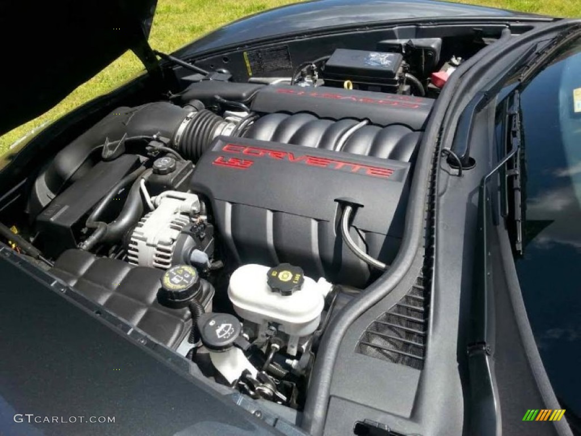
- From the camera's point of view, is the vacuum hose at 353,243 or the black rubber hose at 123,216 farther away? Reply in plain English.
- The black rubber hose, I'd say.
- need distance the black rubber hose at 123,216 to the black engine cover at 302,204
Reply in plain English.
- I get 0.39 m.
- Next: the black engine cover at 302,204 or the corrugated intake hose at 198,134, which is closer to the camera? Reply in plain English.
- Closer: the black engine cover
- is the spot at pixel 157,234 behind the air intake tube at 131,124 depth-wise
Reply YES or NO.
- NO
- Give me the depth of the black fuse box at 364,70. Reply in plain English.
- It's roughly 1.90 m from the lens.
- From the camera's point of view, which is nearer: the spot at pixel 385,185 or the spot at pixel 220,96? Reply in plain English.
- The spot at pixel 385,185 is nearer.
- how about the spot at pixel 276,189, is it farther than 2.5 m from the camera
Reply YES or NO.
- NO
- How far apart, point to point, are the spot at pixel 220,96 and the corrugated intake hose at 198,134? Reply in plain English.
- About 0.21 m, straight-line.
